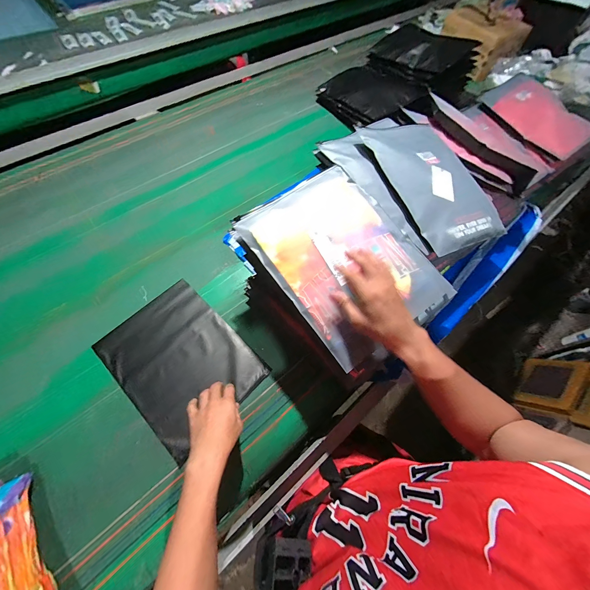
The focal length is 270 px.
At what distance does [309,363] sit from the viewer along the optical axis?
1.969 ft

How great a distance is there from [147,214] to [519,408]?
1.83 m

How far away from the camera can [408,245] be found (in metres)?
0.51

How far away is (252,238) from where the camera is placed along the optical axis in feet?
1.61

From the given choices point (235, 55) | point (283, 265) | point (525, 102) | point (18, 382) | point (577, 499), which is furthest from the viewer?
point (235, 55)

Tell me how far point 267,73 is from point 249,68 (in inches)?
3.23

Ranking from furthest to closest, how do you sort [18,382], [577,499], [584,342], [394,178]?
[584,342] > [18,382] > [394,178] > [577,499]

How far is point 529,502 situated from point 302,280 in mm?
366

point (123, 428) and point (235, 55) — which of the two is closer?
point (123, 428)

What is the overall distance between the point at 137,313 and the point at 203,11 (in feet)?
5.85

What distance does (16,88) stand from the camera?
1177 mm

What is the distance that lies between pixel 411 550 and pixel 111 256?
3.286ft

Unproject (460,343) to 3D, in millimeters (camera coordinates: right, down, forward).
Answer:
(1068, 310, 1713)

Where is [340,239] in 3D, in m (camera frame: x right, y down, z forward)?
(0.082, -0.100, 0.477)

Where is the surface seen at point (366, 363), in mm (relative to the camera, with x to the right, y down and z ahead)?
(123, 118, 459)

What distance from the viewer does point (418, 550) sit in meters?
0.26

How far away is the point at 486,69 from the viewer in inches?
45.13

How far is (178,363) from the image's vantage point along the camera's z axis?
24.25 inches

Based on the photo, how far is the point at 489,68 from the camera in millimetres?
1151

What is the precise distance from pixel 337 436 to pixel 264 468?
0.16 m

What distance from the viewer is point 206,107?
1109 millimetres

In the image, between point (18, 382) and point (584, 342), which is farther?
point (584, 342)
